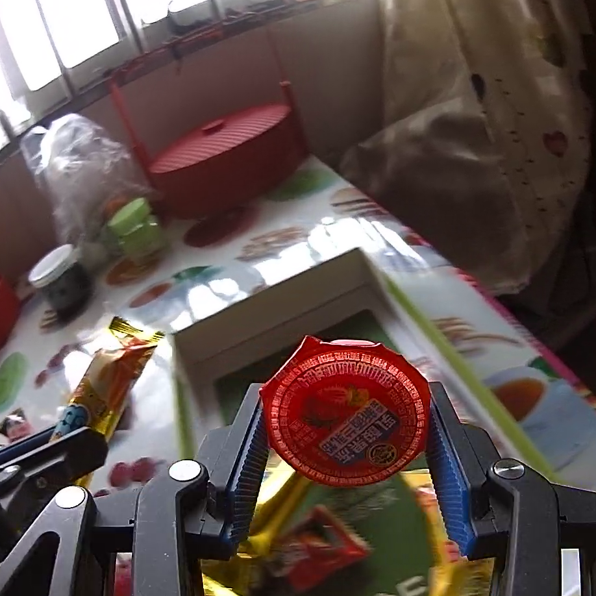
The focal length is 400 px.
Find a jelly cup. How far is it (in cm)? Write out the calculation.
Position in the image: (347, 419)
Opposite edges: (262, 405), (429, 422)
Size in pixels = sqrt((429 - 262)**2 + (422 - 405)**2) = 168 px
Actual size ~ 4.5 cm
Distance = focal length * actual size / size in pixels = 400 * 4.5 / 168 = 10.7 cm
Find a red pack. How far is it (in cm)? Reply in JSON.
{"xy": [321, 552], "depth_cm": 15.0}
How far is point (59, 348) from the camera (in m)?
0.352
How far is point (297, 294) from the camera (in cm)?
27.9
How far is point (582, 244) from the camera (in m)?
0.615
